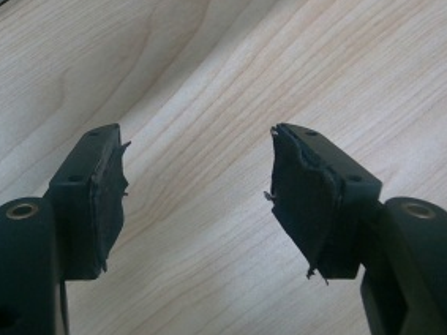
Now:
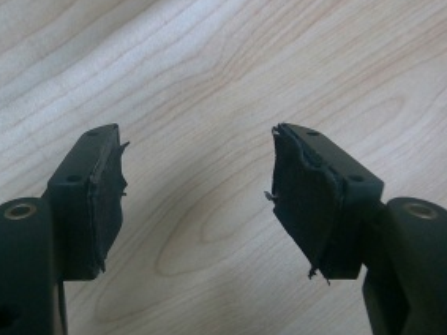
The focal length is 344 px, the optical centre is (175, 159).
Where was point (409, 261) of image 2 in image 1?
on the gripper
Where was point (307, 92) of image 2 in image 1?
[227, 228]
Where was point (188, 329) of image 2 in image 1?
out of view
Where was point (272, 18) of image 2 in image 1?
[195, 158]
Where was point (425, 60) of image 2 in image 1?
hidden
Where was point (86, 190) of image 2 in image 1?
on the gripper
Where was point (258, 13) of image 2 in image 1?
[182, 154]
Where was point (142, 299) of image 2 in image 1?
out of view
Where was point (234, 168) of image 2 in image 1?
[160, 303]
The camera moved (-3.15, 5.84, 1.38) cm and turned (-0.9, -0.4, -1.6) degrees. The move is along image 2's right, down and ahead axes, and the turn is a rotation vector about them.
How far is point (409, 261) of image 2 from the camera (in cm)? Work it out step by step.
Same point in image 1: it moves with the camera, so can't triangulate
Estimated depth ≈ 6.0 cm
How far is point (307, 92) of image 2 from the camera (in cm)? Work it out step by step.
Same point in image 1: (227, 228)
Lens distortion: small
Without the rotation = (227, 228) rotated by (0.9, 0.4, 1.6) degrees = (227, 224)
Parallax in y = 224 - 92 = 132 px
Pixels from centre = 224 - 159 = 65 px
Depth = (focal length · move down - pixels from centre · move ahead) / parallax = (344 · 5.84 - 65 · 1.38) / 132 = (2008.96 - 89.7) / 132 = 1919.26 / 132 = 14.5 cm
